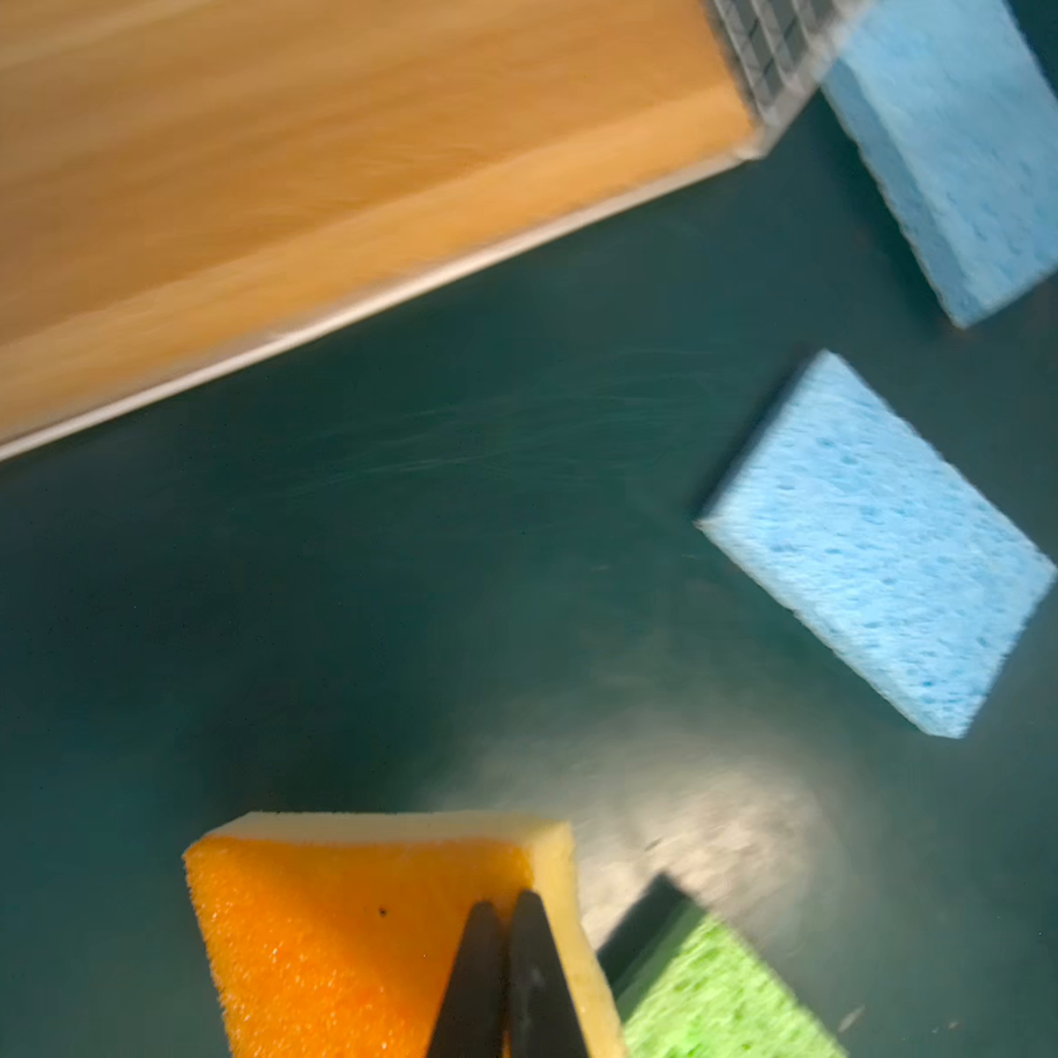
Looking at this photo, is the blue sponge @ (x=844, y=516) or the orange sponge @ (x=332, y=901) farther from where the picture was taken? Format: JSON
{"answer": "blue sponge"}
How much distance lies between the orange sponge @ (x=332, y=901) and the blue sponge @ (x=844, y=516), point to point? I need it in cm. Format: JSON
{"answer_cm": 20.1}
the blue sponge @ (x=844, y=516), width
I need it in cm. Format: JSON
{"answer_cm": 8.0}
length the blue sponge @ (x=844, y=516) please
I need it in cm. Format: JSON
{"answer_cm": 12.1}
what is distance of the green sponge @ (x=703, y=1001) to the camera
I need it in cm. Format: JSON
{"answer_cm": 19.3}
